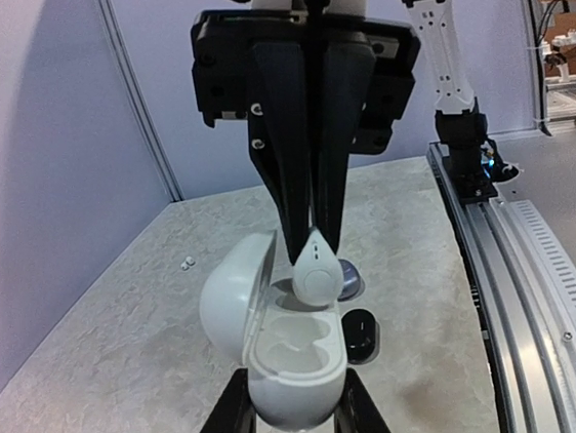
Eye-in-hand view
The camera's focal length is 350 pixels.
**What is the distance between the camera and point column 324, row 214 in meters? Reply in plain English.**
About 0.112 meters.

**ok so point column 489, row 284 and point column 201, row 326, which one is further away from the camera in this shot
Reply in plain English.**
Point column 201, row 326, it's more distant.

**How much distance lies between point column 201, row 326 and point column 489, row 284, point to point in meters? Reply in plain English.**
The distance is about 0.378 meters.

